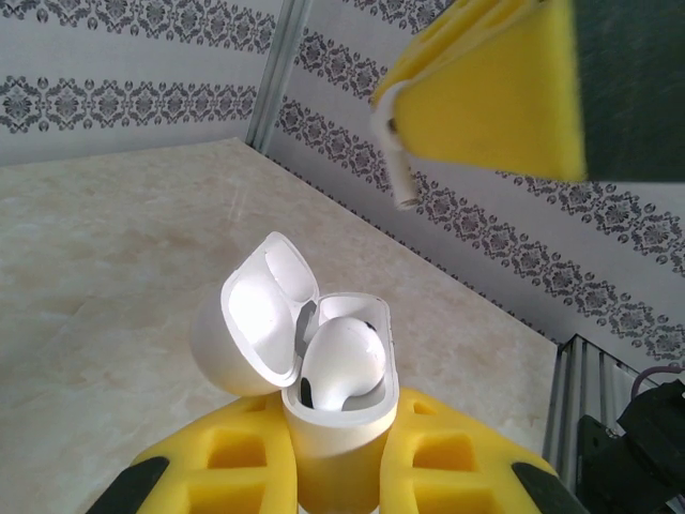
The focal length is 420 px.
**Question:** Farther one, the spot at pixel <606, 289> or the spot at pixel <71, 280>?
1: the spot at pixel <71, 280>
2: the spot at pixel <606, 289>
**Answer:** 2: the spot at pixel <606, 289>

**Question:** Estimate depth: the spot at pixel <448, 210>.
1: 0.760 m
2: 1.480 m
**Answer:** 1: 0.760 m

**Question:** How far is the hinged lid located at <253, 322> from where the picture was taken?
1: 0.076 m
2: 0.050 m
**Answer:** 1: 0.076 m

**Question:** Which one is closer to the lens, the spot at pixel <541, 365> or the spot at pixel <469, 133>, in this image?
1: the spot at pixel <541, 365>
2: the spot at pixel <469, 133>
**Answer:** 2: the spot at pixel <469, 133>

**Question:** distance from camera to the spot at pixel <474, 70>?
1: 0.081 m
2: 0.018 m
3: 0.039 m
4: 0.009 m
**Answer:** 1: 0.081 m

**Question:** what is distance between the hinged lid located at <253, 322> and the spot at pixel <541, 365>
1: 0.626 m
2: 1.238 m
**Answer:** 1: 0.626 m

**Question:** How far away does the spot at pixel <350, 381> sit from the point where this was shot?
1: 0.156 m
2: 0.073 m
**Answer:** 2: 0.073 m

